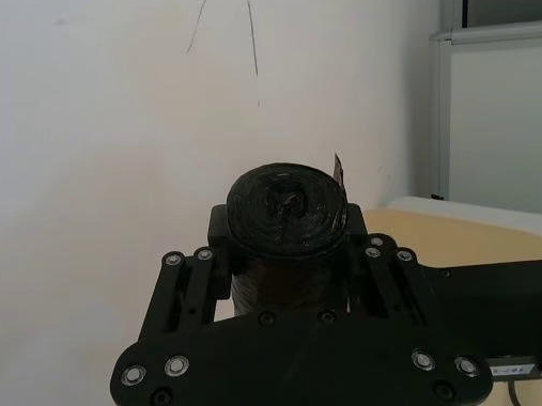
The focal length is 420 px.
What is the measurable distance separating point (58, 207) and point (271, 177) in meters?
0.131

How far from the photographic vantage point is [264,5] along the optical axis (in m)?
0.339

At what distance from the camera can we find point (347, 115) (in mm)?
528

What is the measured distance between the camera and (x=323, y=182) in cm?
16.6

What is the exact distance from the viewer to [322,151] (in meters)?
0.486

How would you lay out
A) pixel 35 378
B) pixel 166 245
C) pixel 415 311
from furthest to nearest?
pixel 166 245, pixel 35 378, pixel 415 311

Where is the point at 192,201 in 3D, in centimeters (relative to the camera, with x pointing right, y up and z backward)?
(-5.9, 0.1, -31.8)

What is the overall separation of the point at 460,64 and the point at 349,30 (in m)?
0.283

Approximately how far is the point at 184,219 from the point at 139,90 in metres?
0.103

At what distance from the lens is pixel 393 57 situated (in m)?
0.645

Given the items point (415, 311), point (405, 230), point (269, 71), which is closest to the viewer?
point (415, 311)

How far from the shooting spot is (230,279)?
158mm

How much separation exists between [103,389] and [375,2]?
0.530 metres

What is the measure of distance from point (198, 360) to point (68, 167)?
0.544ft

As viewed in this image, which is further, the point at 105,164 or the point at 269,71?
the point at 269,71

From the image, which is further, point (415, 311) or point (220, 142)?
point (220, 142)

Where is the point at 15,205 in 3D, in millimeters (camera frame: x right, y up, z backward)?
(-127, -1, -208)

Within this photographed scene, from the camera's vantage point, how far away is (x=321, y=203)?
0.160m

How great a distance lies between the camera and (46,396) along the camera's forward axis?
23.6 cm

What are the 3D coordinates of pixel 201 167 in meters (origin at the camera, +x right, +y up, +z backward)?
(-0.052, 0.027, -0.318)

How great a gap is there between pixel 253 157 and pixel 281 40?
0.109 metres

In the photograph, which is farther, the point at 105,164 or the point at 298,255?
the point at 105,164

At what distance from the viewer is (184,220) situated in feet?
1.035
